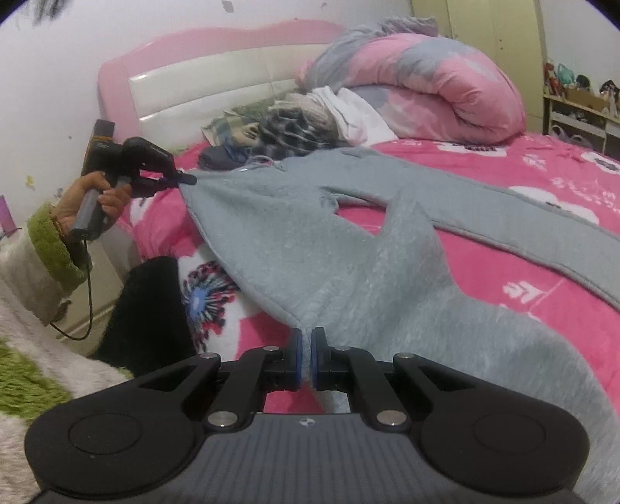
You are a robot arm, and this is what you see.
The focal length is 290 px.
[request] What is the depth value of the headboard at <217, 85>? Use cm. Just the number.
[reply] 102.1
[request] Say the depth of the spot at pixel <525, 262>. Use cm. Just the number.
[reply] 28.1
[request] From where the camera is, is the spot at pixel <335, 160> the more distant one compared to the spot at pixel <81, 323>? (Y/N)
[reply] N
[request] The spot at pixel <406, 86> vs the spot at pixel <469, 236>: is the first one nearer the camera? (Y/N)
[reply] N
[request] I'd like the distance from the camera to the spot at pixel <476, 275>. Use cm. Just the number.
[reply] 28.2
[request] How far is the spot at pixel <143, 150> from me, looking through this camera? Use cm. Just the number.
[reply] 32.7
